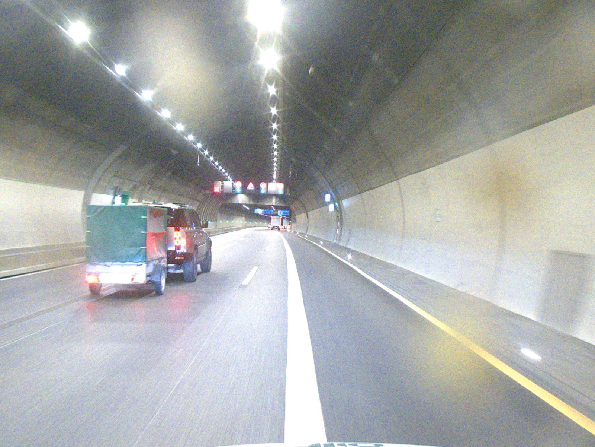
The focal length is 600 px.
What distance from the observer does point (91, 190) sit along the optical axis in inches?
1514

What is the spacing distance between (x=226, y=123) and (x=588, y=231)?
35.5 m

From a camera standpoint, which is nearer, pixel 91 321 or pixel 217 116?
pixel 91 321

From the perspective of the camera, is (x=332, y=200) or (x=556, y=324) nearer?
(x=556, y=324)

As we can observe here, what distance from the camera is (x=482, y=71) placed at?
10.6m

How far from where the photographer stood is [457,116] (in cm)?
1292

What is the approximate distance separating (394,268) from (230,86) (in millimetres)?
14218

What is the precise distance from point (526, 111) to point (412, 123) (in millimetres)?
6647

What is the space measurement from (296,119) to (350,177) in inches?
164

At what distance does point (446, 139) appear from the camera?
46.8ft

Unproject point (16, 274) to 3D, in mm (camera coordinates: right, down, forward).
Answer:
(-7530, 1305, 16185)

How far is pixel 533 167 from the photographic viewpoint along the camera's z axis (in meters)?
10.2

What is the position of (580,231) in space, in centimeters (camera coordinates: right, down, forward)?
(414, 11, 873)

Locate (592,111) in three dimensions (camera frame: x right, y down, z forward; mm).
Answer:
(3883, -1401, 7834)

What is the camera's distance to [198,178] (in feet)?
228

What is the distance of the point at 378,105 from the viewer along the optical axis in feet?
59.8

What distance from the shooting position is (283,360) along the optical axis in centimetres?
680

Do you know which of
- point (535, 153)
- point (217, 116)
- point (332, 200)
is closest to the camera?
point (535, 153)

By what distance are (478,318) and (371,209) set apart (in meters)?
19.9

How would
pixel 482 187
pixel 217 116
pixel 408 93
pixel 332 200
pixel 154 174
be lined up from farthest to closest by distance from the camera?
pixel 154 174 → pixel 332 200 → pixel 217 116 → pixel 408 93 → pixel 482 187

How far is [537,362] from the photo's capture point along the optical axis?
21.9 feet

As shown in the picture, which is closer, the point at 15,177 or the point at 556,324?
the point at 556,324

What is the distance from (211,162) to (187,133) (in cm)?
1875
